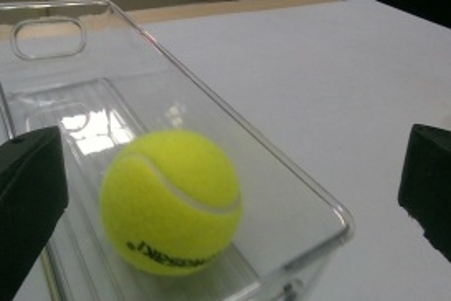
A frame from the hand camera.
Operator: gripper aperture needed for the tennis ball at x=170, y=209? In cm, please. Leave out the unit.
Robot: 6.1
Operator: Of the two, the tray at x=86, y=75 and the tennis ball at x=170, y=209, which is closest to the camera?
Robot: tennis ball
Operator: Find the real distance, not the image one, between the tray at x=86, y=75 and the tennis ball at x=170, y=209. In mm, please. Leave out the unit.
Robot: 221
